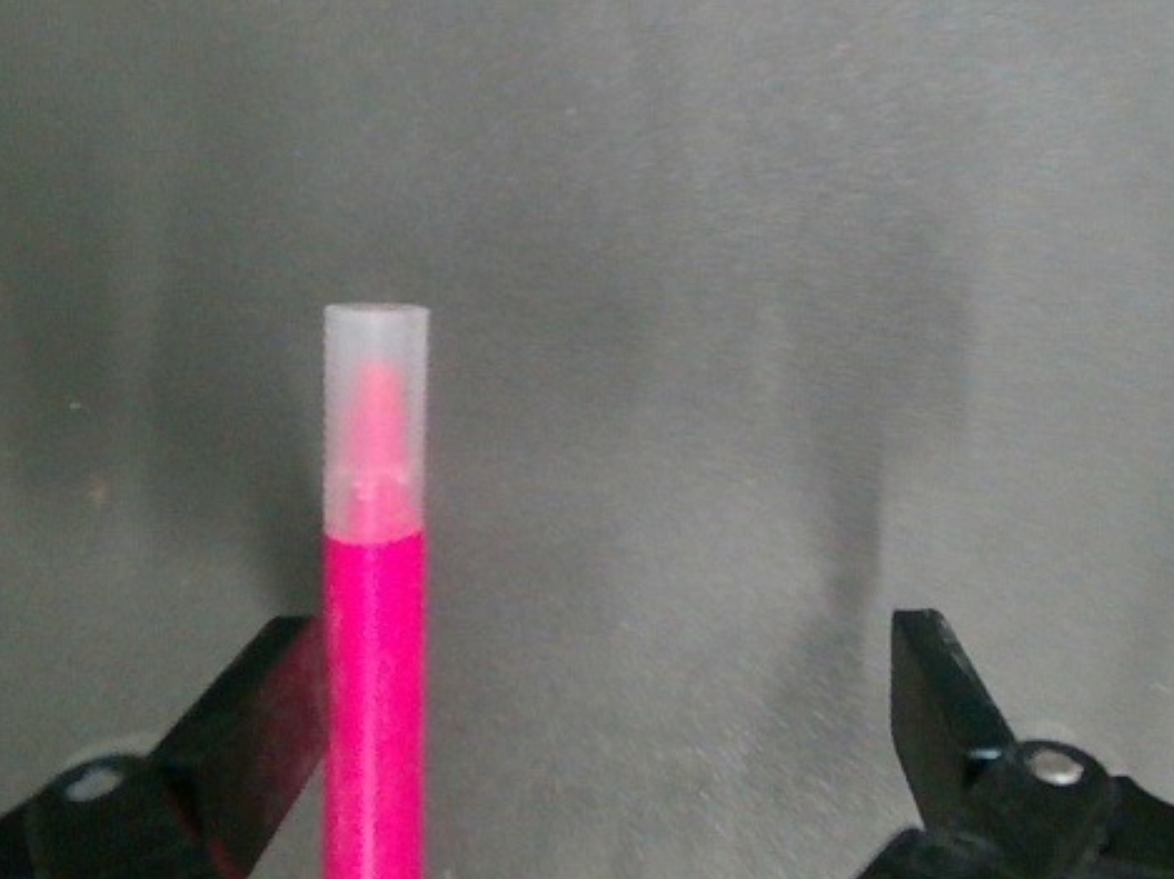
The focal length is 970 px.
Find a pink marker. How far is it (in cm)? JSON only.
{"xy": [374, 539], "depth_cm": 14.8}
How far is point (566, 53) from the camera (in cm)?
15.4
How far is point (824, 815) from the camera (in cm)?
16.7
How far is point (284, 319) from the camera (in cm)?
15.5
